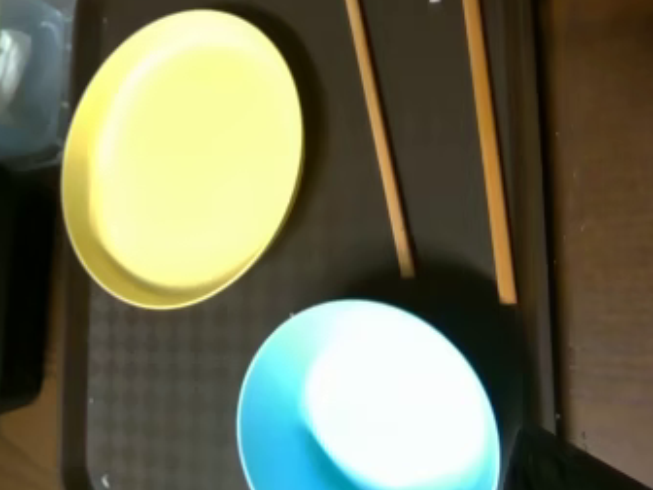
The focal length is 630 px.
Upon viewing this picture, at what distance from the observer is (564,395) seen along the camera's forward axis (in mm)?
296

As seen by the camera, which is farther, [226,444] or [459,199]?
[226,444]

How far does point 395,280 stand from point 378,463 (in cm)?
9.1

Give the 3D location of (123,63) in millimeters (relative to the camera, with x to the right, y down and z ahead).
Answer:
(-135, -122, 405)

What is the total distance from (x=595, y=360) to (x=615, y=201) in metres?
0.07

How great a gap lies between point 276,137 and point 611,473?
0.994 feet

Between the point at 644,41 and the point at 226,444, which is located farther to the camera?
the point at 226,444

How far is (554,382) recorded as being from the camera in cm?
29.7

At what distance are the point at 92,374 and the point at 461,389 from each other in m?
0.24

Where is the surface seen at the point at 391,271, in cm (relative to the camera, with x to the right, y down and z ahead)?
(3.1, 1.3, 33.1)

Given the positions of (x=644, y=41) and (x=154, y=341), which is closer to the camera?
(x=644, y=41)

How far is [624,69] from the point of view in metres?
0.30

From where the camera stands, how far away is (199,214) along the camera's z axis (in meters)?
0.38

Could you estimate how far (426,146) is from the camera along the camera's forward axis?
1.087ft

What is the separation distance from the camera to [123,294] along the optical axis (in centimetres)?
38.1

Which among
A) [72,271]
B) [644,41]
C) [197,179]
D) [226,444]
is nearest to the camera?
[644,41]

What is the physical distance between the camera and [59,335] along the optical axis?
0.42 metres

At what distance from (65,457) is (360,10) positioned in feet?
1.11

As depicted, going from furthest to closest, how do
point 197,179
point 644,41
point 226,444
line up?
point 197,179
point 226,444
point 644,41

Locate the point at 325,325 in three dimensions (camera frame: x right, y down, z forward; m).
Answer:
(-0.002, 0.038, 0.305)

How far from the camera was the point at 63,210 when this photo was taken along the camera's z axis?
43.4 cm

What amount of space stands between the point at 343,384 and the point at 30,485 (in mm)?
258

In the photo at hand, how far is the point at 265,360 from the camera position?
306 mm
